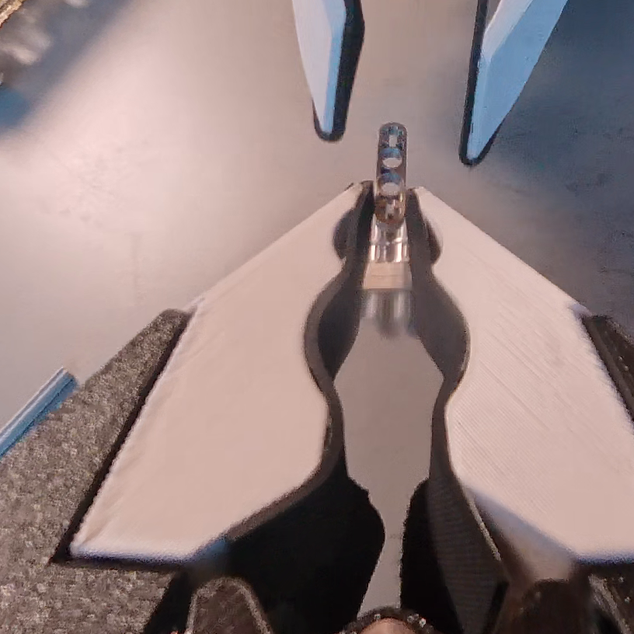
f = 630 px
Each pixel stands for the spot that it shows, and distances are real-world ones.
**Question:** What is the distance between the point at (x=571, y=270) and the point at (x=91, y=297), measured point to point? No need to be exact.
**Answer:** About 15 centimetres

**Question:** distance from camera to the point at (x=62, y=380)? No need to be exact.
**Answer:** About 19 centimetres

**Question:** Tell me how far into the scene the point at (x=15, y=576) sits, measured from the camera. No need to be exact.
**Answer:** About 7 centimetres

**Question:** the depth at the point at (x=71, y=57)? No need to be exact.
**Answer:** About 25 centimetres

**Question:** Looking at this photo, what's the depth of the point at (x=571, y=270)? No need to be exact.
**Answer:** About 17 centimetres

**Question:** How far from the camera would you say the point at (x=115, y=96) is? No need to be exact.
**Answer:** About 24 centimetres

